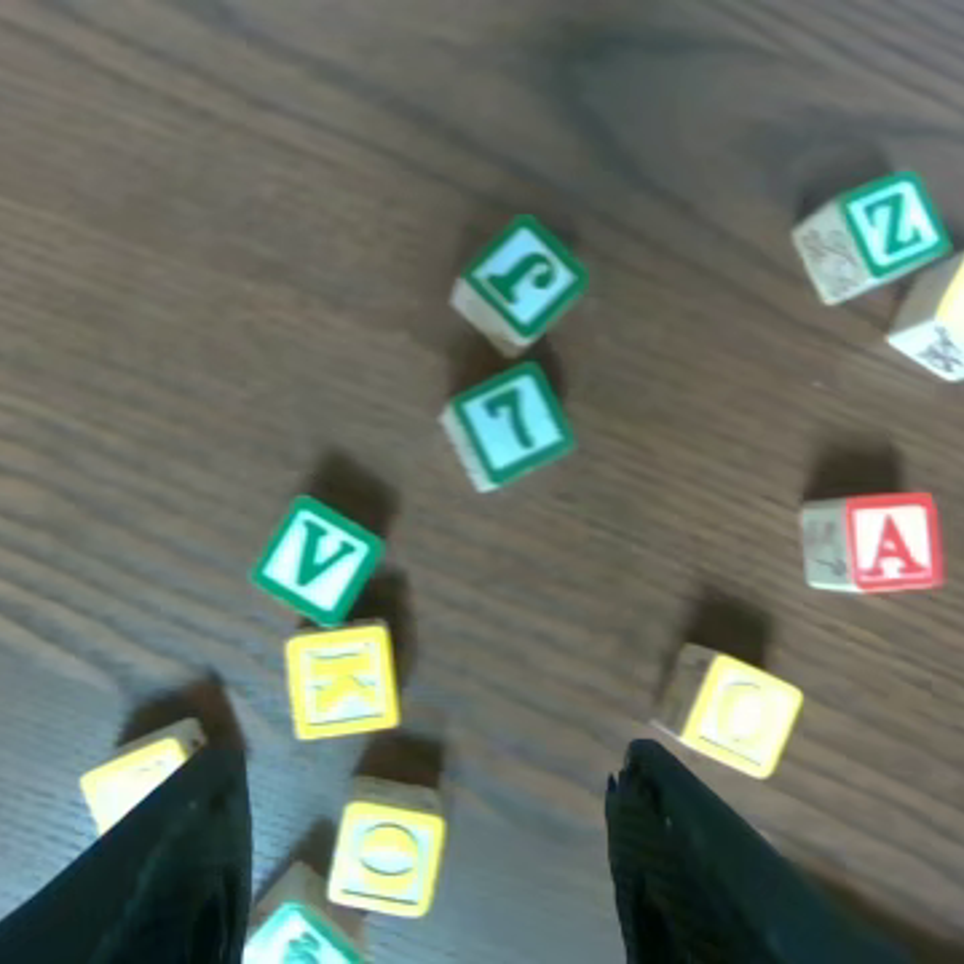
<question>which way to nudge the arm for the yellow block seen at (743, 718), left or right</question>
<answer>Easy: right.</answer>
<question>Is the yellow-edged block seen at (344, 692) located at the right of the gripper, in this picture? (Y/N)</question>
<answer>N</answer>
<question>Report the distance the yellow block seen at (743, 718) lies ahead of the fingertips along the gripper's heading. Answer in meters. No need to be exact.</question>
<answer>Around 0.13 m forward.</answer>
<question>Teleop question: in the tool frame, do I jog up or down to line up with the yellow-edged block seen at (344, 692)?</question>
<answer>You'd move down.</answer>
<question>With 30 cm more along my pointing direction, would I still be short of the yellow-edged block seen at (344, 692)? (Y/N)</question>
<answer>N</answer>
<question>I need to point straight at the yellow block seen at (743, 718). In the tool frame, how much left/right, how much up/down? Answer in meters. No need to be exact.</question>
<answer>Shift 0.10 m right and 0.11 m down.</answer>
